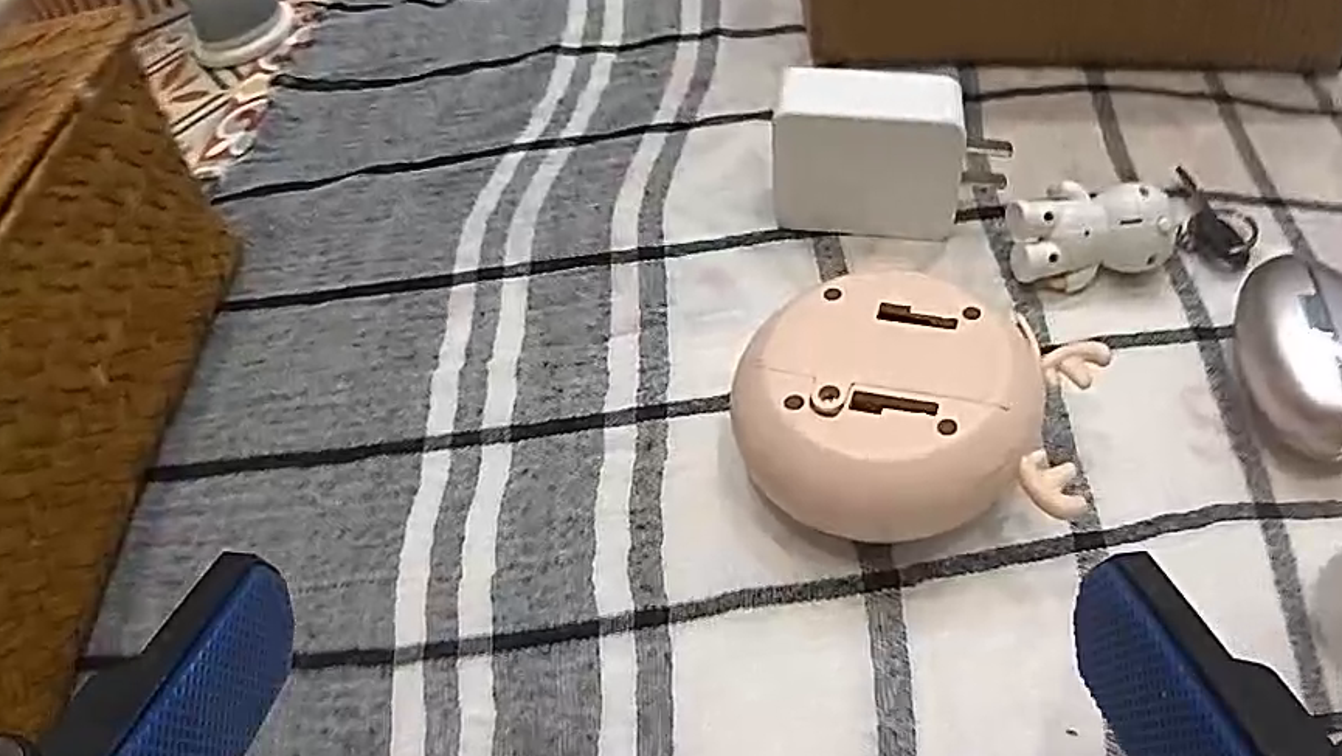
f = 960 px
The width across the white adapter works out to 5 cm.
